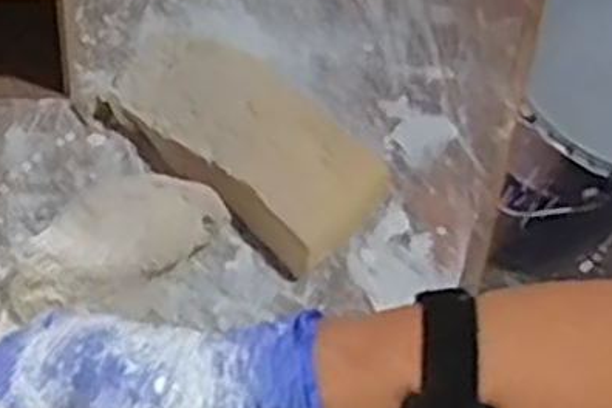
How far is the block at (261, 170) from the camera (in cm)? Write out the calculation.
Edge pixels: (137, 53), (357, 233)
Actual span ~ 17.6 cm
Span in the image = sqrt((357 - 137)**2 + (233 - 53)**2) = 284 px
Focal length ~ 1000 px
Depth = focal length * actual span / span in the image = 1000 * 17.6 / 284 = 62.0 cm
